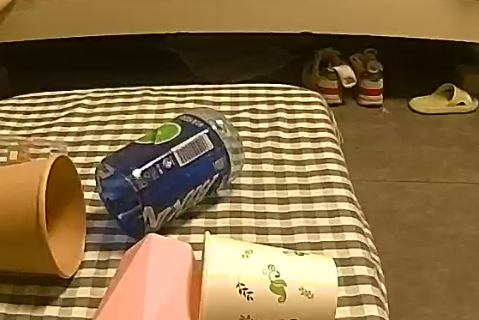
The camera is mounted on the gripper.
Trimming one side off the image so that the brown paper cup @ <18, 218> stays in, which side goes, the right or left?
right
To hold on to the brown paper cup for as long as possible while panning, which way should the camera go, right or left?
left
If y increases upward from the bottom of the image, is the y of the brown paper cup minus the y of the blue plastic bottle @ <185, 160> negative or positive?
negative
